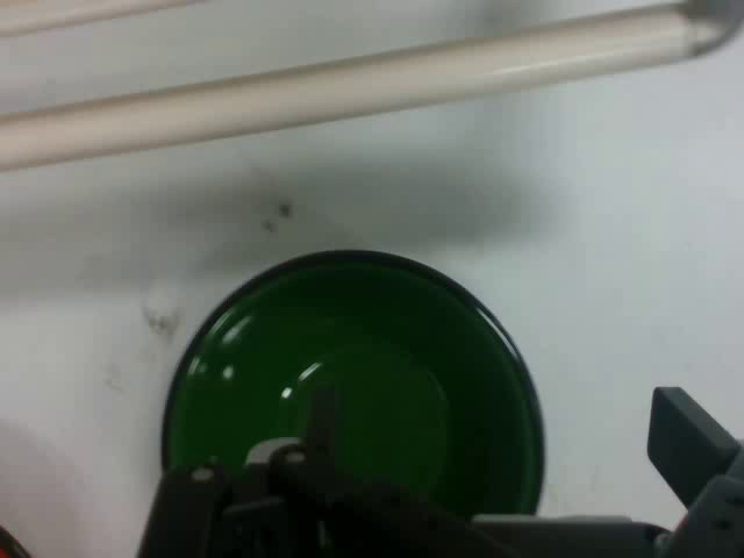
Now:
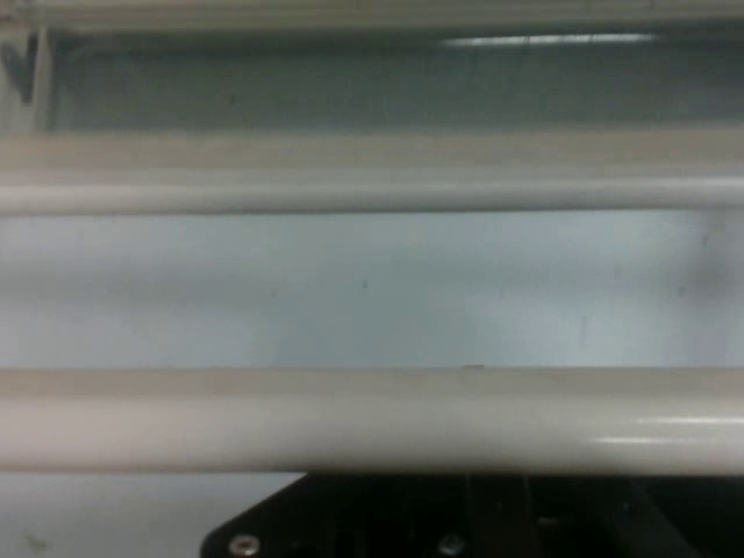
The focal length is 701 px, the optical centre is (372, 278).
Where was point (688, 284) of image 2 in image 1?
out of view
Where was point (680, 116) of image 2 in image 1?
out of view
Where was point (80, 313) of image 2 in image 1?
out of view
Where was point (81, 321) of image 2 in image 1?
out of view
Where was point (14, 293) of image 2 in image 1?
out of view
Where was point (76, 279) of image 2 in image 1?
out of view
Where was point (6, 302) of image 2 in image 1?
out of view
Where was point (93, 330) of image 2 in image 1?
out of view
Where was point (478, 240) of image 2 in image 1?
out of view
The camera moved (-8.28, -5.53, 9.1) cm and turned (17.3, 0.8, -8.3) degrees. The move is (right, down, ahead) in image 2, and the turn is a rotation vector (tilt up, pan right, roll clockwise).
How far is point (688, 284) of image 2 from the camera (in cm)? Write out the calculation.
Match in image 1: out of view, so can't triangulate
Depth ~ 32.2 cm
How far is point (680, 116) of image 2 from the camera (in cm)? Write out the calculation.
Match in image 1: out of view, so can't triangulate
Depth ~ 35.5 cm
